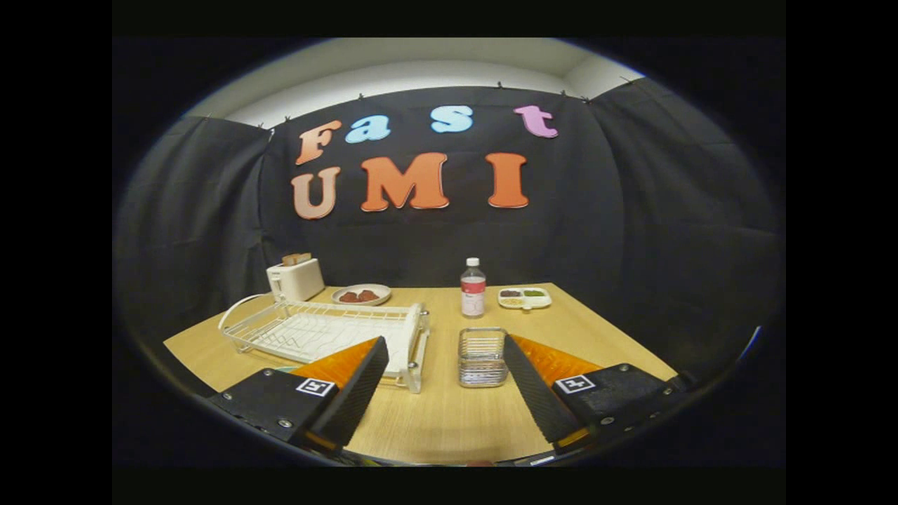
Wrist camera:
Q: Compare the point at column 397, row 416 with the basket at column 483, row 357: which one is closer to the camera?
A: point at column 397, row 416
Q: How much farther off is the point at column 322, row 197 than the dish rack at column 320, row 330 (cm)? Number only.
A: 37.2
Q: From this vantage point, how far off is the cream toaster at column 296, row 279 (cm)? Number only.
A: 62.9
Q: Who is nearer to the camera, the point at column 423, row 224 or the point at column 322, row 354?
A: point at column 322, row 354
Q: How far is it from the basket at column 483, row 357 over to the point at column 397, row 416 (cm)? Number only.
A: 17.6
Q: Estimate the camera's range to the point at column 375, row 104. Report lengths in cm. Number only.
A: 76.3
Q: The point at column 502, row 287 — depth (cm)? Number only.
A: 81.6
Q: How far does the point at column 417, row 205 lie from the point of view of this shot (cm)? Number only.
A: 81.5
